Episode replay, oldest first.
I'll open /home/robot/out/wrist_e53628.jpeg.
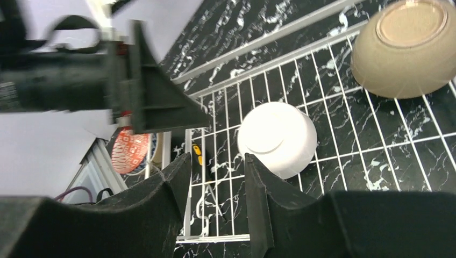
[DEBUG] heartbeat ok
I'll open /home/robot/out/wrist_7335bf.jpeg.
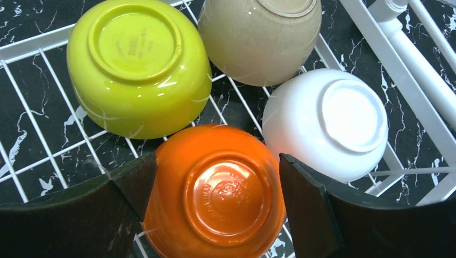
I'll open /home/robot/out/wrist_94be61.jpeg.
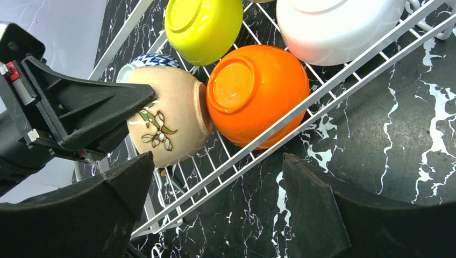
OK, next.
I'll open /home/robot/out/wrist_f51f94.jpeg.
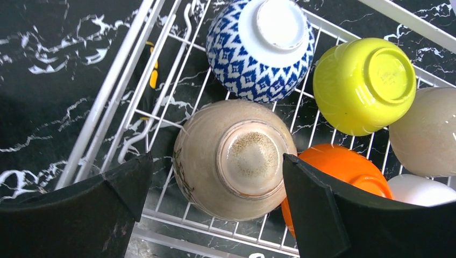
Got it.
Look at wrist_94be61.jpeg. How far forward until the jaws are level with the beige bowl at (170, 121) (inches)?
Approximately 2.6 inches
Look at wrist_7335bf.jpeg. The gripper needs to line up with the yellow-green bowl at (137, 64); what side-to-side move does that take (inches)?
Left by 2.0 inches
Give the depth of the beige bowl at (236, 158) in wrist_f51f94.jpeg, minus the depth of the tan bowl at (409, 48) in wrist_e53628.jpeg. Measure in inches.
-2.4 inches
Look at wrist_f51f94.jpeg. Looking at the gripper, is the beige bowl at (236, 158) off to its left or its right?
Right
